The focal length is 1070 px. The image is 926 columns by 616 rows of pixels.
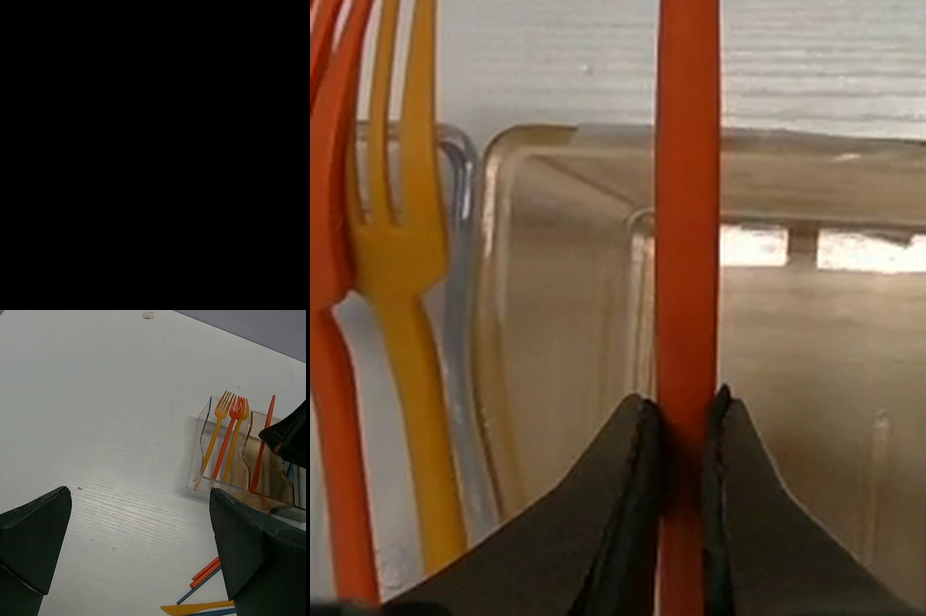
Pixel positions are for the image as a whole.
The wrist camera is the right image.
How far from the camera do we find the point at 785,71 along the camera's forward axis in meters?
0.204

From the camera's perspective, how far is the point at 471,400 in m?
0.155

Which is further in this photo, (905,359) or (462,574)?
(905,359)

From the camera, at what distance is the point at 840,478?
19.8 centimetres

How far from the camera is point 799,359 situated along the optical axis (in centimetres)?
20.1

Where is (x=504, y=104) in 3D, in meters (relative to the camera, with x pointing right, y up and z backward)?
(-0.023, 0.041, -0.219)

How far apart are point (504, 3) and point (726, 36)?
47mm

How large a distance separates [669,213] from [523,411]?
0.045 metres

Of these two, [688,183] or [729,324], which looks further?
[729,324]

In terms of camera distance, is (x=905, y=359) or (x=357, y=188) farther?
(x=905, y=359)

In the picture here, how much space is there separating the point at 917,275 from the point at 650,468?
9.4cm

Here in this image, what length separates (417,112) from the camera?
0.150m

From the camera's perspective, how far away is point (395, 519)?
21.4cm

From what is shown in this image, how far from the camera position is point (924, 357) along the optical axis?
195mm

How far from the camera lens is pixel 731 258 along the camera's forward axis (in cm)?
20.4

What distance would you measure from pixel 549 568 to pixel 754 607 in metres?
0.018

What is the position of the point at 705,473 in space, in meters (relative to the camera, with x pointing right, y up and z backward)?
(0.009, -0.018, -0.114)
